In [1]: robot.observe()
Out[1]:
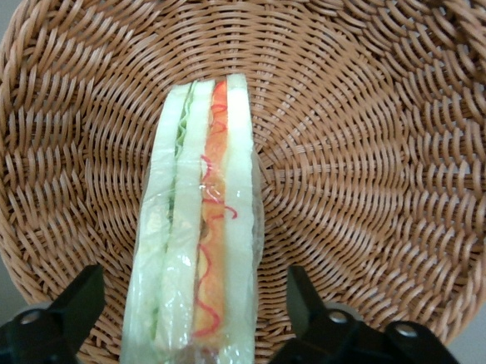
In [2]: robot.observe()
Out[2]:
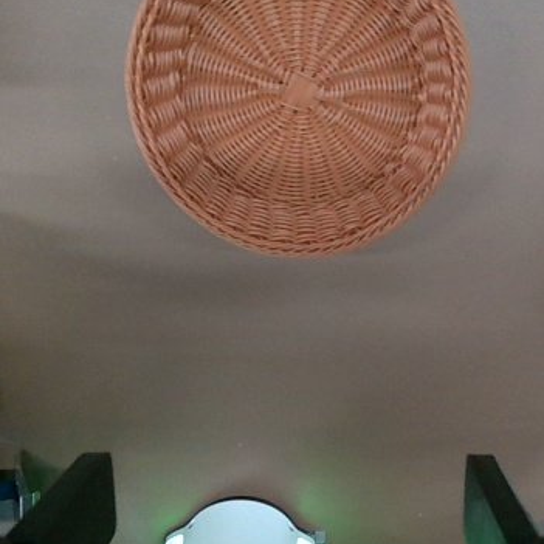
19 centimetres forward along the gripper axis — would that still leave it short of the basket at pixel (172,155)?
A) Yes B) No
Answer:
A
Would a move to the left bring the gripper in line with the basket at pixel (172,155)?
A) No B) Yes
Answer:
B
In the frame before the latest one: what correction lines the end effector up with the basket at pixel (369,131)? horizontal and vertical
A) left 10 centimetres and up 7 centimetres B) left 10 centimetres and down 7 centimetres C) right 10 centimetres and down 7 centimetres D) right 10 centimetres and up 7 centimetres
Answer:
D
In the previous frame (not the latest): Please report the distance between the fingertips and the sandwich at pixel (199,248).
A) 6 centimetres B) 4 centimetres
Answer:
B
